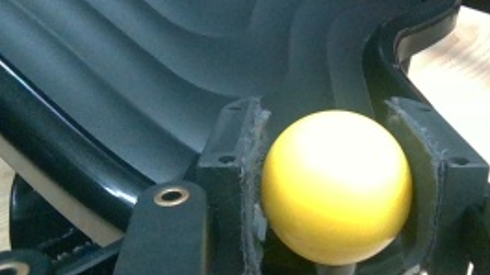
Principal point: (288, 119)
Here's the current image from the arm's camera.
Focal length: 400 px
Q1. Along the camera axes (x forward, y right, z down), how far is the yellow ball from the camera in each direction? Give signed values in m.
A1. 0.078, 0.009, 0.014

